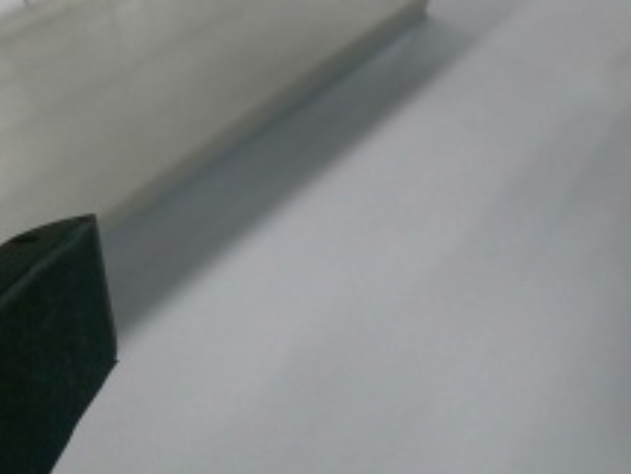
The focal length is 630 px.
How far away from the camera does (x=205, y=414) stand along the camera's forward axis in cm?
21.3

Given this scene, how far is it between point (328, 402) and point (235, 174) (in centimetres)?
11.9

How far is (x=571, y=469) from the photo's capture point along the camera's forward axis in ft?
0.670

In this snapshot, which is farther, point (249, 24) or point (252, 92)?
point (249, 24)

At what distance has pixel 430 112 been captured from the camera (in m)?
0.327

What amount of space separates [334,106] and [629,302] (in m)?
0.167

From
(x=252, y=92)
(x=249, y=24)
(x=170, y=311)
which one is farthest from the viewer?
(x=249, y=24)

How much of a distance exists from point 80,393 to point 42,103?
0.803 ft

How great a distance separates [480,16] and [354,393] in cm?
27.0

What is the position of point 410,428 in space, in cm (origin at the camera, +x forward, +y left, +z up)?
(21.2, -3.2, -6.5)

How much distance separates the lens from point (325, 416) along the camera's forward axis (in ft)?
0.702

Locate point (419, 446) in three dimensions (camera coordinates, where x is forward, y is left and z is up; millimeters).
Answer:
(208, -35, -70)

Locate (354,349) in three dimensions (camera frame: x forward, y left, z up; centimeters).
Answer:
(23.2, -1.5, -4.2)

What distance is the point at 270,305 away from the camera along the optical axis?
243 mm

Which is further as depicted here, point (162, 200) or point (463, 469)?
point (162, 200)

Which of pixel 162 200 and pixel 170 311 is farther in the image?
pixel 162 200

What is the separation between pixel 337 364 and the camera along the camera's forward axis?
0.228 m

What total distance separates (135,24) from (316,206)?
0.154 meters

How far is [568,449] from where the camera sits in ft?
0.686

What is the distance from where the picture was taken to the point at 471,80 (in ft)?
1.138

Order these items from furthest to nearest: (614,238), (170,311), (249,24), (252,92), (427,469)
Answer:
(249,24), (252,92), (614,238), (170,311), (427,469)

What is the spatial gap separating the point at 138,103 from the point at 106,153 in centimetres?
3.6

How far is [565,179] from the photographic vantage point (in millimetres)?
298
